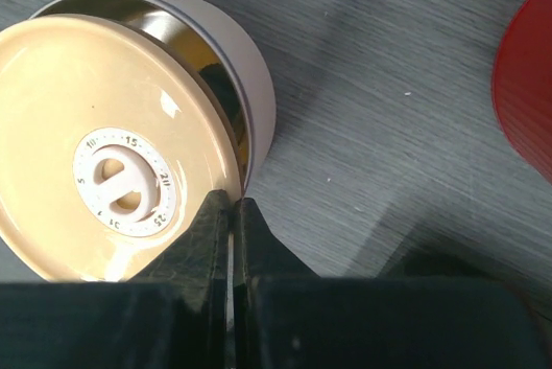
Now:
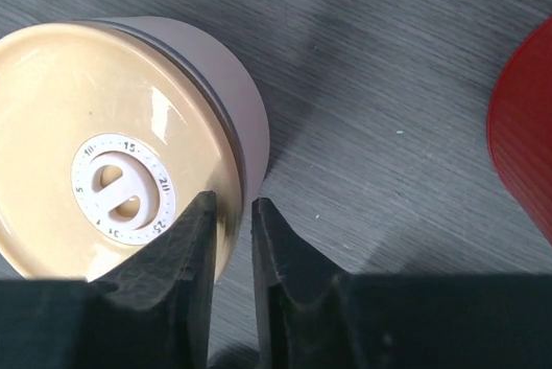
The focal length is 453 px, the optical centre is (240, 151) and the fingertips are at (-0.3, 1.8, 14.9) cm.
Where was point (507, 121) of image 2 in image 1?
[512, 78]
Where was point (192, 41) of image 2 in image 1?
[204, 15]
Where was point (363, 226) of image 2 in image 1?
[373, 187]
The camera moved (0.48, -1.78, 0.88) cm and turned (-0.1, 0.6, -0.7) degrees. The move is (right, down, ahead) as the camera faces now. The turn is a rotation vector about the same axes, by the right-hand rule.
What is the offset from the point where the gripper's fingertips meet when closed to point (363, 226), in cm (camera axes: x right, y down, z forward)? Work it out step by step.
In image 1: (373, 187)
Lens distortion: small
Without the rotation = (373, 187) rotated by (0.1, -0.6, 0.7) degrees = (367, 188)
Shift in y = 188 - 226 = -38 px
Pixels from centre = 188 - 151 = 37 px
Depth = (focal length · move down - pixels from centre · move ahead) / shift = (453 · (-1.78) - 37 · 0.88) / (-38) = (-806.34 - 32.56) / (-38) = -838.9 / (-38) = 22.1 cm
Right of the camera = (x - centre x) · depth / focal length = (363 - 240) · 22.1 / 453 = 6.0 cm
Down from the camera = (y - centre y) · depth / focal length = (226 - 151) · 22.1 / 453 = 3.7 cm
From the fingertips = (right, down, depth) - fingertips = (6.0, 3.7, 22.1) - (-0.3, 1.8, 14.9) = (6.3, 1.9, 7.2) cm
Between the fingers? no
